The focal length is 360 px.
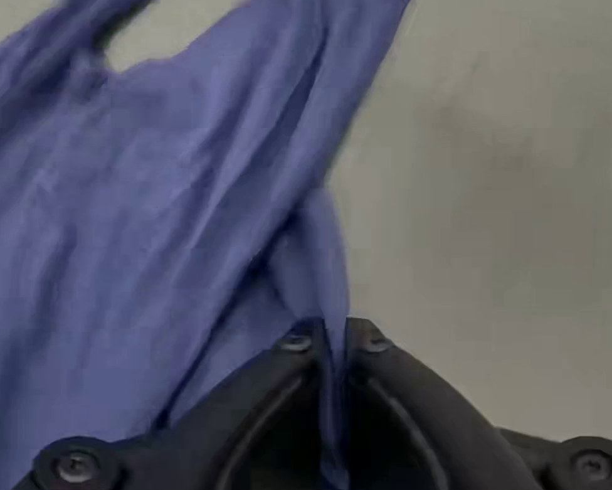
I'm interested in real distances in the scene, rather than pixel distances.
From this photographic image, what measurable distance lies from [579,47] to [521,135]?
109 mm

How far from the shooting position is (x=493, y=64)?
0.170 meters

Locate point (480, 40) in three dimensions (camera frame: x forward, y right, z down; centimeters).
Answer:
(17.4, 10.7, -12.1)

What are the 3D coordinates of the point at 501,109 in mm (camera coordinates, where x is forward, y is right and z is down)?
(167, 109, -71)

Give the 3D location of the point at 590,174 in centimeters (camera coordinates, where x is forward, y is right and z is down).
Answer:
(16.2, 16.7, -3.3)

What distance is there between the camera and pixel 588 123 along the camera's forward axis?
16.3 centimetres

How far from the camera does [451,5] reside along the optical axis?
181 millimetres

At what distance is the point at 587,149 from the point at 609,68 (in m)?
0.086

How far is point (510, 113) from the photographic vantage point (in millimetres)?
167

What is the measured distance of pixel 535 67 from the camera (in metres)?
0.170

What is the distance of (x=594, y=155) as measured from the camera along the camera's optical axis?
0.164 metres

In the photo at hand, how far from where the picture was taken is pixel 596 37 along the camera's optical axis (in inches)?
7.08

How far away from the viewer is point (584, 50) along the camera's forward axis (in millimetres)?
176

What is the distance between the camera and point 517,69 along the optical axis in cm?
16.9
